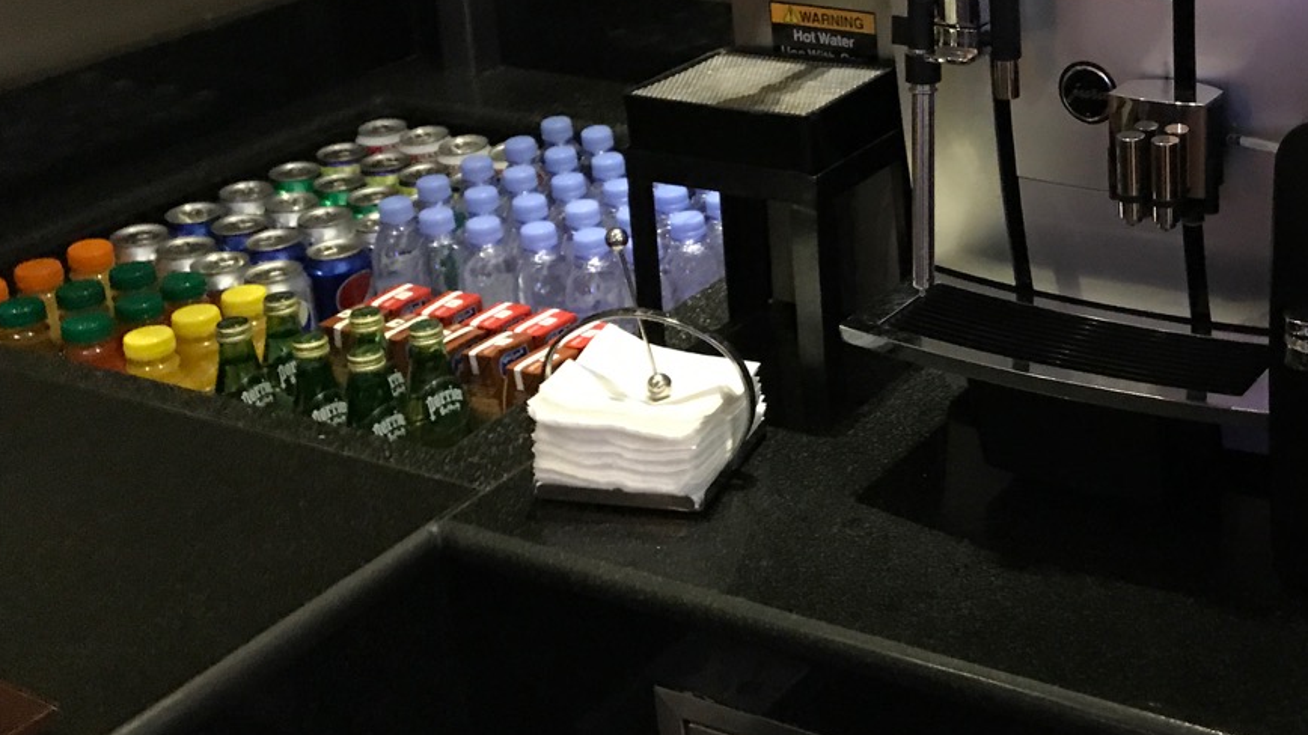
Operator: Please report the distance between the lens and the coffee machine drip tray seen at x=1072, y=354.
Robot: 5.9 ft
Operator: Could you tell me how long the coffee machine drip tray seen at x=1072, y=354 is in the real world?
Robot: 0.9 ft
